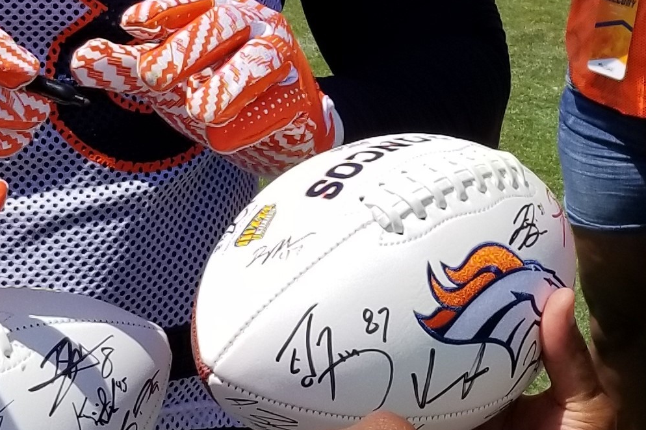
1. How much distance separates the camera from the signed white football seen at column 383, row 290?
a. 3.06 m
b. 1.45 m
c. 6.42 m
b. 1.45 m
